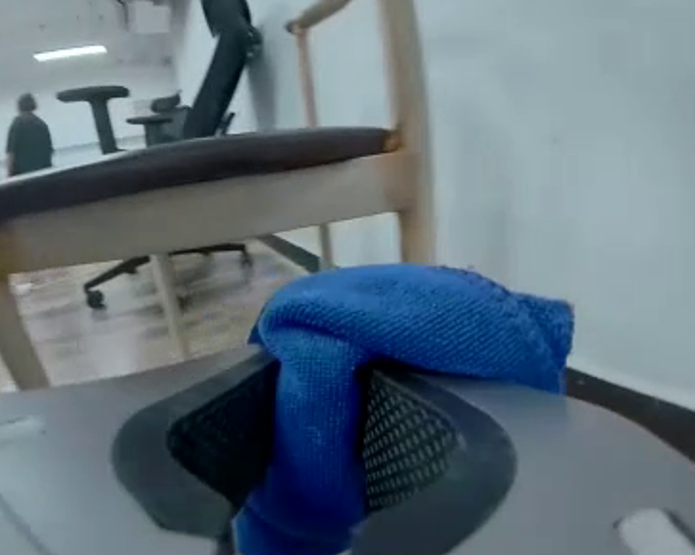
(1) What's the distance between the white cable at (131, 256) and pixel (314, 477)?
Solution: Can't see any white cable
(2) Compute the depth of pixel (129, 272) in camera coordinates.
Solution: 119.3 centimeters
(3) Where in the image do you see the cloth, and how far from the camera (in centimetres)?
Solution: (418, 310), 8.6 centimeters
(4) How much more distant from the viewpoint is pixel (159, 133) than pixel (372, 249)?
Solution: 42.4 centimeters
